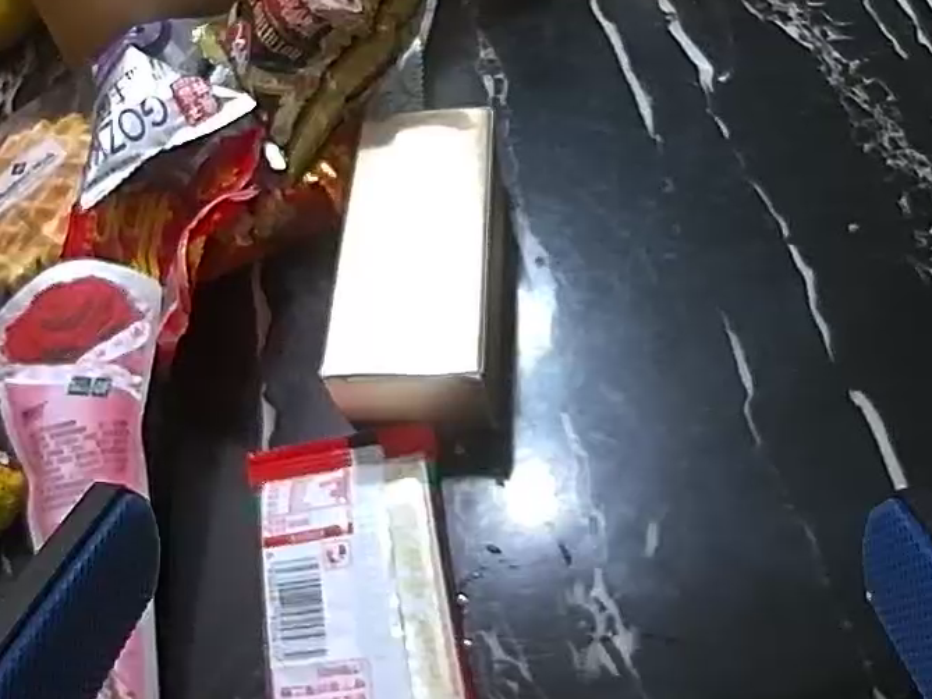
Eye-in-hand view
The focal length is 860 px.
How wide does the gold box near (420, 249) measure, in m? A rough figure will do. Just about 0.05 m.
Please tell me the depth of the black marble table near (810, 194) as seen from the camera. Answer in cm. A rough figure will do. Its depth is about 29 cm.
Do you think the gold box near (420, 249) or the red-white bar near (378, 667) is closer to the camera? The red-white bar is in front.
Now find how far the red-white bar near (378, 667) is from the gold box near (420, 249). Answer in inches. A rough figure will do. My estimate is 5 in.
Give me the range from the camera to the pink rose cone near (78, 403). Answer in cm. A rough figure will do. Somewhere near 24 cm.
